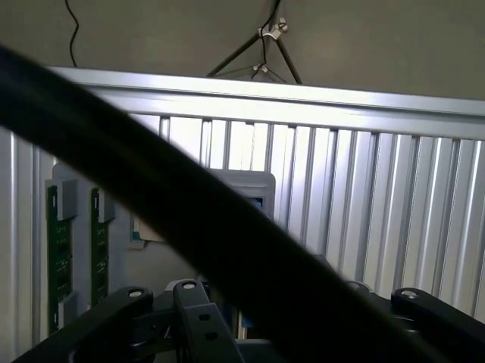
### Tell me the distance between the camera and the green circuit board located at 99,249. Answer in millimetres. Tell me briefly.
Around 260 millimetres.

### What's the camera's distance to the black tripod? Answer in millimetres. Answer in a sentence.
It's about 721 millimetres away.

